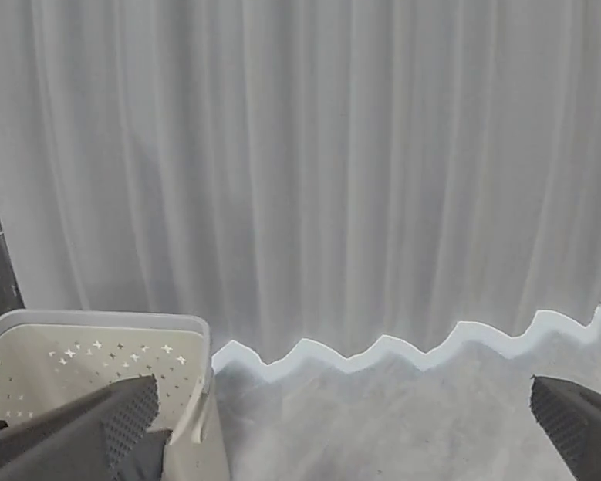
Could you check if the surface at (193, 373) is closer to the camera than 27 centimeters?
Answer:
No
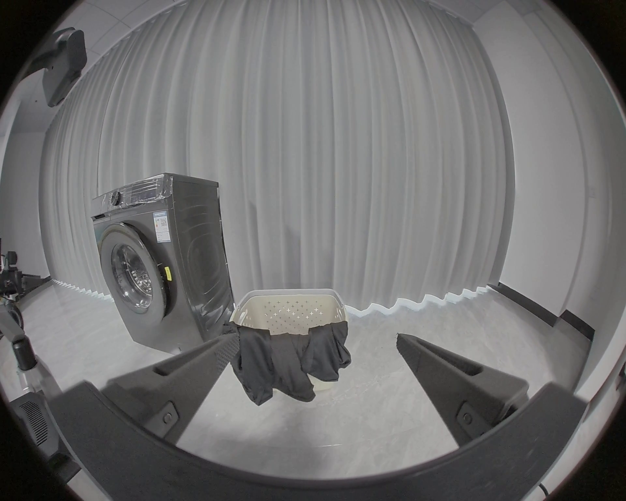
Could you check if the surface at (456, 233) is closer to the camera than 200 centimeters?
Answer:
Yes
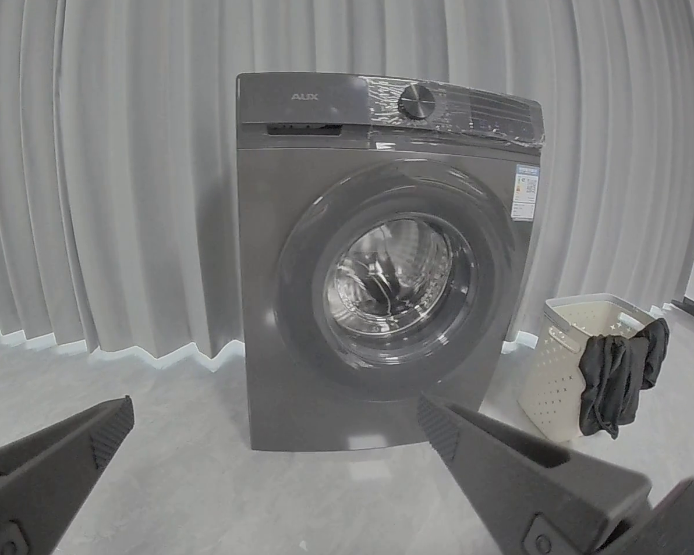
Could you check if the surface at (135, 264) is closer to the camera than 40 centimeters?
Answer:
No
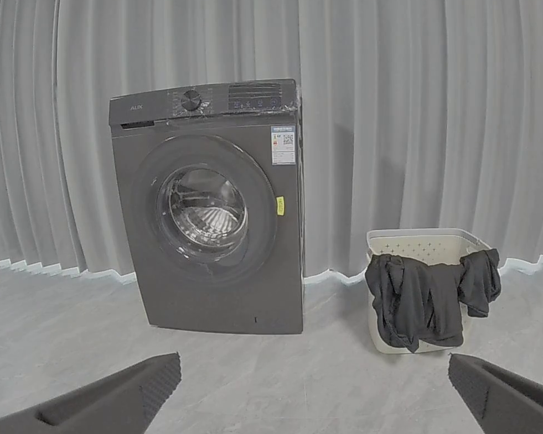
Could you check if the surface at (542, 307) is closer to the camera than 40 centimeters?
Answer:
No
